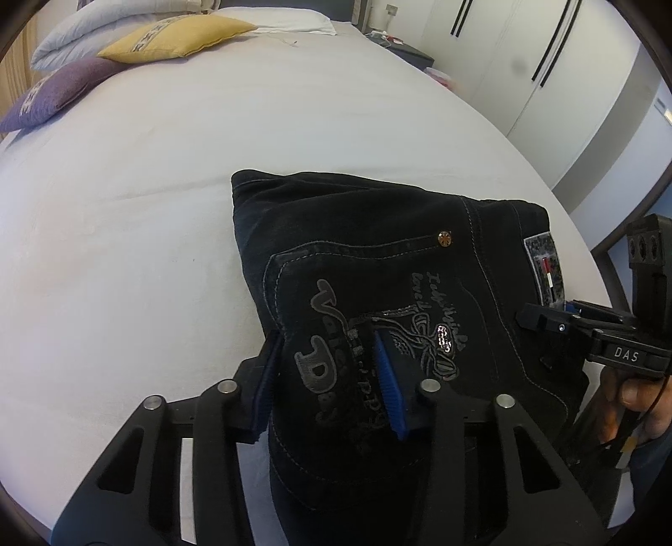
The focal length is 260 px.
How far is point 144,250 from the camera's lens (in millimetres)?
152

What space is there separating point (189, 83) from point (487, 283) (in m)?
0.514

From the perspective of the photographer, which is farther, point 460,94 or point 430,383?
point 460,94

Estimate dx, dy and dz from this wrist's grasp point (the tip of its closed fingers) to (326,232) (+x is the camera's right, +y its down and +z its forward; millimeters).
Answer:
(-2, -56, 8)

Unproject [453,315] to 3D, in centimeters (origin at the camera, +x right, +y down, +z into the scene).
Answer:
(7.3, 2.5, 14.1)

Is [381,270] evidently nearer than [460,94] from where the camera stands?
Yes

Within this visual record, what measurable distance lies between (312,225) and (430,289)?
0.252ft

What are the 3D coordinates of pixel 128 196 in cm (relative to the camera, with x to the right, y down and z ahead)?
(-18.0, -6.8, 17.4)

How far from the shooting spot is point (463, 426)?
5.4 cm

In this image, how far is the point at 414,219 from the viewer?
0.522 ft

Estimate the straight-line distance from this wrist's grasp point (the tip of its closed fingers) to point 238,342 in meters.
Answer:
0.052

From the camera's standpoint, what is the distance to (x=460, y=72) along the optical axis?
1.299 m

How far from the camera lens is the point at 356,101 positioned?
0.337 meters

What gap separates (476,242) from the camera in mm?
168

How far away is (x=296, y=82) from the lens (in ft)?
1.140

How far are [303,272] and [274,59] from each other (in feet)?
1.872

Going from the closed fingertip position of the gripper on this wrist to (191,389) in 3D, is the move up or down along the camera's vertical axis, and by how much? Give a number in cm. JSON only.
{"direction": "down", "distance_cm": 2.8}

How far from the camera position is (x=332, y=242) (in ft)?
0.447

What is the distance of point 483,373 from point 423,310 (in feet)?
0.192

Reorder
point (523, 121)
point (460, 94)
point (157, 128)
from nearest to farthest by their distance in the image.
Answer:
1. point (157, 128)
2. point (523, 121)
3. point (460, 94)

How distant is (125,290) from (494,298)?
25.2cm

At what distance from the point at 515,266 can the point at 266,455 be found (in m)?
0.215

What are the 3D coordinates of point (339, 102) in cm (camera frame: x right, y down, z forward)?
(1.4, -25.2, 32.5)

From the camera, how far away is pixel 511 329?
5.87 inches

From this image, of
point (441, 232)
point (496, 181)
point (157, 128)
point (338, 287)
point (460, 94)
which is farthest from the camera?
point (460, 94)

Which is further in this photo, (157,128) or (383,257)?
(157,128)

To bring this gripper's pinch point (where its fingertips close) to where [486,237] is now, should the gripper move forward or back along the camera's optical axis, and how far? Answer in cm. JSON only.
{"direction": "forward", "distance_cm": 4.1}
